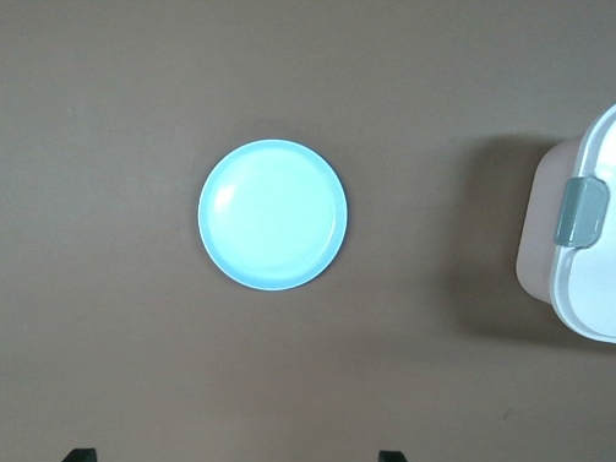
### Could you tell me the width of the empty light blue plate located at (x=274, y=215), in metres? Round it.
0.19

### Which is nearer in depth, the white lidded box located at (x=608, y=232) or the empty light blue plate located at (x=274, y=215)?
white lidded box

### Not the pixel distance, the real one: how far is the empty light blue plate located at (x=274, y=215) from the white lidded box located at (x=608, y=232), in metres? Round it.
0.35

